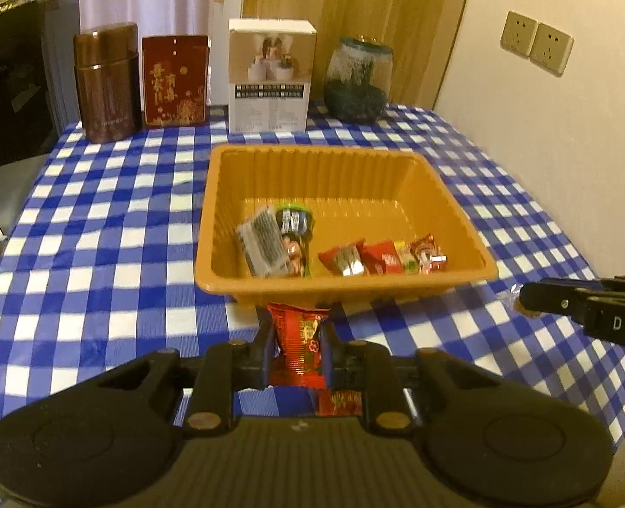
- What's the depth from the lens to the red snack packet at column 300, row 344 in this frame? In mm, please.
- 147mm.
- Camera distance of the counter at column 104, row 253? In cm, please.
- 29.3cm.
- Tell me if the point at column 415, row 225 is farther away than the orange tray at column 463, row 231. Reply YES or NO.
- YES.
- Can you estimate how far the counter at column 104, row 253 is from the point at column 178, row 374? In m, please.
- 0.278m.
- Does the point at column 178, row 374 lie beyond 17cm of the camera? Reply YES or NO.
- NO.
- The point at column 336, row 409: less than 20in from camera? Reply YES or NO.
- YES.
